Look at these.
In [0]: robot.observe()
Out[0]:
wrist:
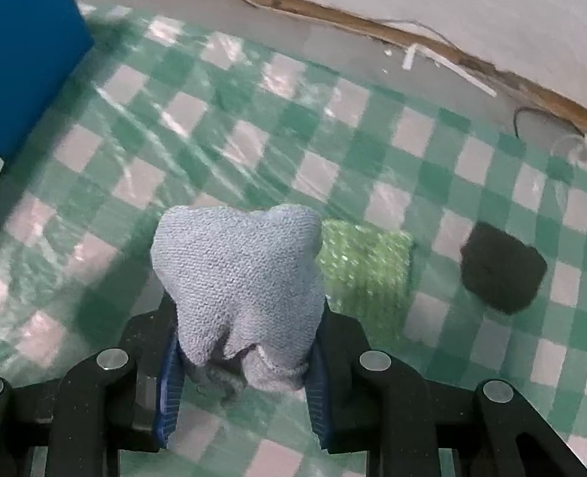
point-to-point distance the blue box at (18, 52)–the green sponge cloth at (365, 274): 30.2 cm
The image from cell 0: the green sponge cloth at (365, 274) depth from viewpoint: 28.9 cm
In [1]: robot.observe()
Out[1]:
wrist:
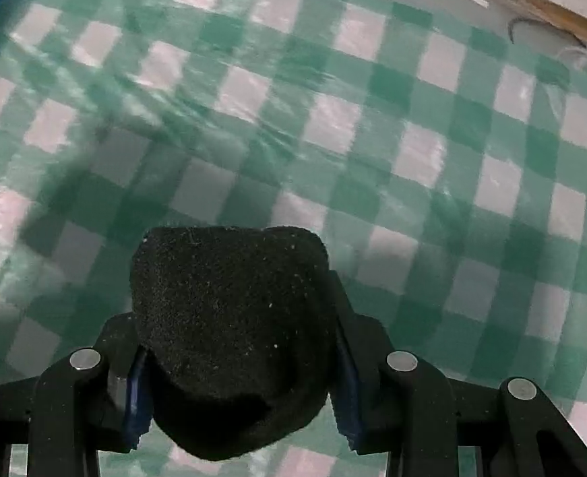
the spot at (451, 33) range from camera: 24.5 cm
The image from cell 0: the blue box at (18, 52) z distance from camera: 23.3 cm
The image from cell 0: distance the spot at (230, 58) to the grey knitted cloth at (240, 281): 28.6 cm
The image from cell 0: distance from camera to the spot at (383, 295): 28.5 cm
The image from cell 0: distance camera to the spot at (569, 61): 69.8 cm
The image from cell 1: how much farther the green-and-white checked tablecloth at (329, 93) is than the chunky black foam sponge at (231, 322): 16.8 cm
